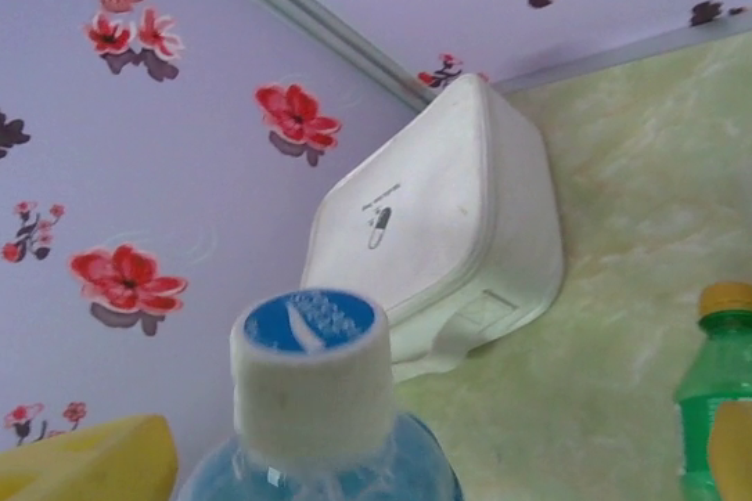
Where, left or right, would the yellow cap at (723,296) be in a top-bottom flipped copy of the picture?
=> right
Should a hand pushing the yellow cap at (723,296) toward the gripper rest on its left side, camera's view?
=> no
